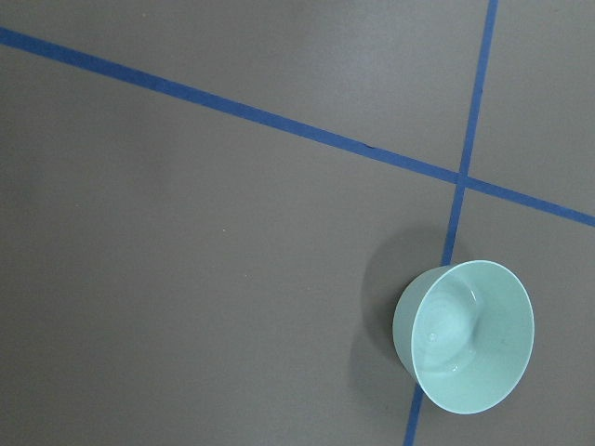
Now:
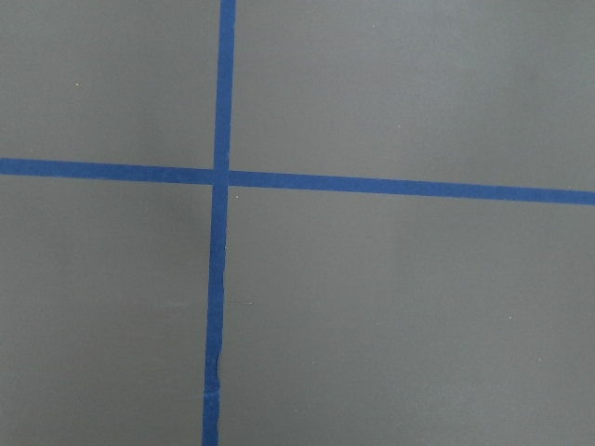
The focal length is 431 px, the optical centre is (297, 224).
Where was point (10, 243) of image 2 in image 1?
out of view
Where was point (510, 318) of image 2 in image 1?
[227, 231]
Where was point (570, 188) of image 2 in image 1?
[312, 125]
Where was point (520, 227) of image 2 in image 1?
[254, 148]
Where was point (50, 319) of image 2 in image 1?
out of view
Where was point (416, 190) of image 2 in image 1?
[153, 87]
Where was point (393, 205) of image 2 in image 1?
[125, 95]
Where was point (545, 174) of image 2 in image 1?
[290, 106]
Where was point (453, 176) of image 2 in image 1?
[195, 83]
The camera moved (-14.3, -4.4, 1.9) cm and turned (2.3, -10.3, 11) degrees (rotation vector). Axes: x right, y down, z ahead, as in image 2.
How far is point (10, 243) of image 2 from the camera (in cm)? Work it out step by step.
Same point in image 1: out of view, so can't triangulate
Depth: about 26.0 cm
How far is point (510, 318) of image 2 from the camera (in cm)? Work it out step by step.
Same point in image 1: (227, 231)
Lens distortion: small
With the camera's turn undone = (227, 231) rotated by (-2.3, 10.3, -11) degrees = (309, 254)
Shift in x = 309 - 510 = -201 px
Pixels from centre = 309 - 297 = 12 px
Depth = (focal length * move right - pixels from centre * move ahead) / shift = (431 * (-14.3) - 12 * 1.9) / (-201) = (-6163.3 - 22.8) / (-201) = -6186.1 / (-201) = 30.8 cm
